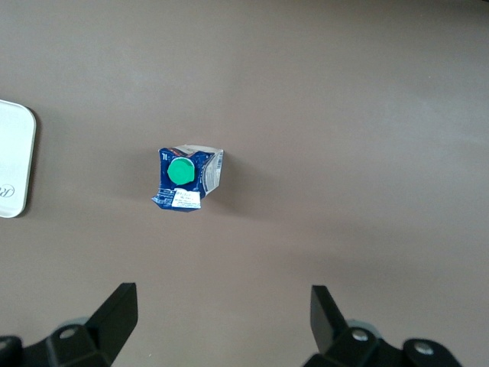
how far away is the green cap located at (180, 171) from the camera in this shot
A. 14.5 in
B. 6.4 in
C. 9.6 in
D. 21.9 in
A. 14.5 in
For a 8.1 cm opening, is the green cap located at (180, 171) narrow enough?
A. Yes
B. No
A. Yes
